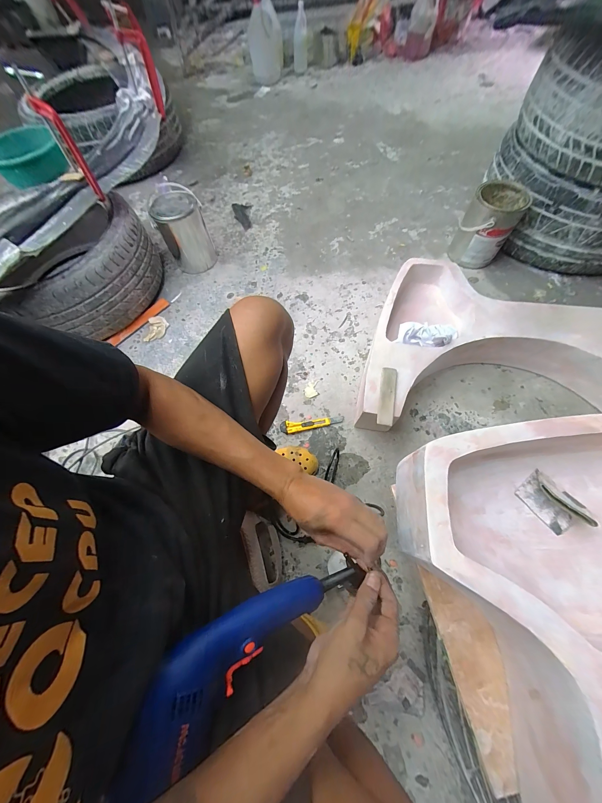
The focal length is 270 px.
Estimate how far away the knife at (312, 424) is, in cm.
77.7
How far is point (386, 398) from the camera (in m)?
0.651
